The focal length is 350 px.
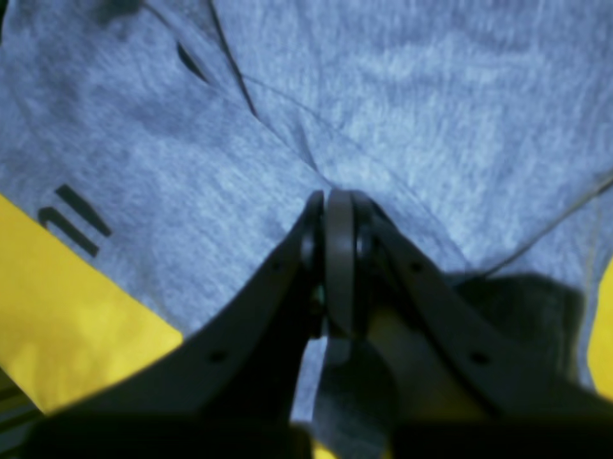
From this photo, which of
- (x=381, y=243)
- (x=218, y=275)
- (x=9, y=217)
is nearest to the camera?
(x=381, y=243)

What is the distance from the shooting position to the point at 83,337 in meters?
0.177

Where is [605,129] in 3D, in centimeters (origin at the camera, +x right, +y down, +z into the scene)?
(8.6, -2.9, 9.1)

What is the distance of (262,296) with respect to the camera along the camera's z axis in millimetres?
75

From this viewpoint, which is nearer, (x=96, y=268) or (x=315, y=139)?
(x=315, y=139)

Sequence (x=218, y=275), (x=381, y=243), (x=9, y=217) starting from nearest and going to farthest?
(x=381, y=243), (x=218, y=275), (x=9, y=217)

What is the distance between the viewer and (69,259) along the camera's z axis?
0.180m

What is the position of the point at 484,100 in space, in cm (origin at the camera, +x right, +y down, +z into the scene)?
(5.6, -4.1, 10.4)

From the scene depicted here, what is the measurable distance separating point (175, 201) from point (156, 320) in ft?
0.198

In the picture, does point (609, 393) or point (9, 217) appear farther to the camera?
point (9, 217)

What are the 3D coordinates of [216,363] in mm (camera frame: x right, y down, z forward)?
(-14, 22, 58)

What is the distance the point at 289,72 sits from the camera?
0.425ft

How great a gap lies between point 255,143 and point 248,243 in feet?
0.119

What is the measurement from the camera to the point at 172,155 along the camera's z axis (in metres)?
0.139

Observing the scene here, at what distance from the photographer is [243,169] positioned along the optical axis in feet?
0.426

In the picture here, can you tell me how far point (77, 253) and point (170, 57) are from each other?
9.7 centimetres

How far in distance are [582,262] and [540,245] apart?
0.013 m

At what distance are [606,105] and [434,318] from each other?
85mm

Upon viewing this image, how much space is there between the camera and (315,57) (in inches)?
4.93

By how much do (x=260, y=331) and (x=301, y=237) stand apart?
3.4 cm

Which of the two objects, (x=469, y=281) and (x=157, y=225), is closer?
(x=469, y=281)

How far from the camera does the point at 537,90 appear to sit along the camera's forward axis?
0.097 m

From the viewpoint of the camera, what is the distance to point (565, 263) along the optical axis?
0.093 metres
